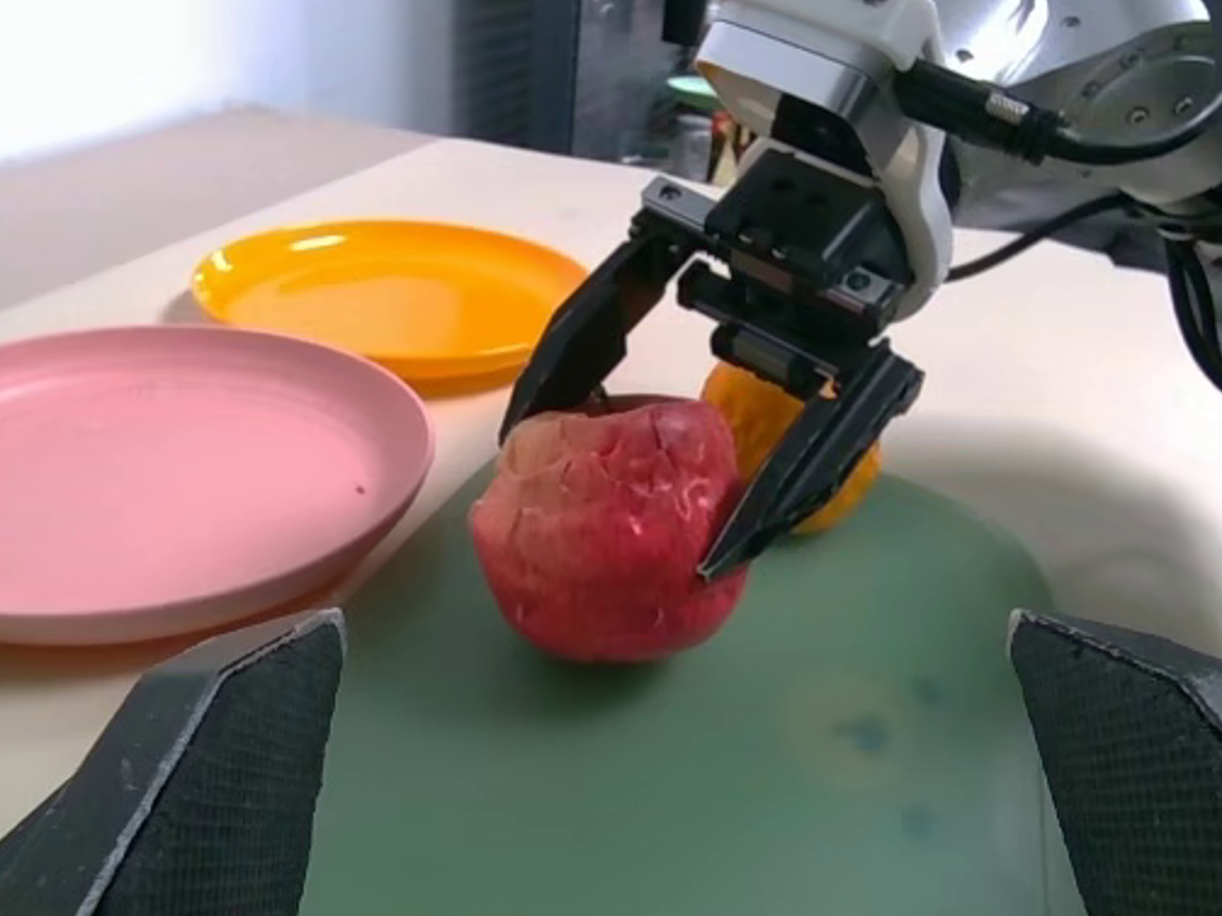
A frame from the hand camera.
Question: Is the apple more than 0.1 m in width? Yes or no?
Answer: no

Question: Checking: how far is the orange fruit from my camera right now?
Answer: 0.315 m

